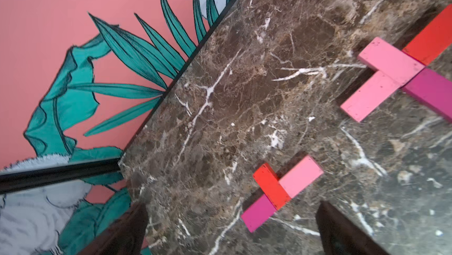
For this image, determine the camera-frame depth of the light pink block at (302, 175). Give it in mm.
roughly 258 millimetres
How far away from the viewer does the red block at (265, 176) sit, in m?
roughly 0.285 metres
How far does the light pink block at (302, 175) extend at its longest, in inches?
roughly 2.4 inches
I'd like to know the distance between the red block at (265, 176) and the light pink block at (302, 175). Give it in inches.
roughly 2.2 inches
